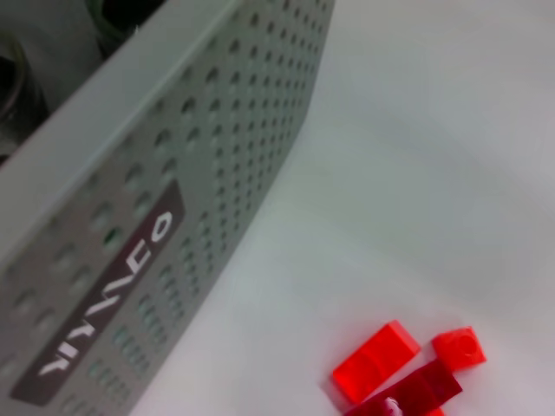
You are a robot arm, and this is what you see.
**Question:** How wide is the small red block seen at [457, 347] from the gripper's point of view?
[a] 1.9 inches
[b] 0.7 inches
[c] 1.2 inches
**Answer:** [b]

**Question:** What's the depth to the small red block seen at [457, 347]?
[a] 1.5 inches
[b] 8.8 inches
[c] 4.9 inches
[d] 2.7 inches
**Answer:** [b]

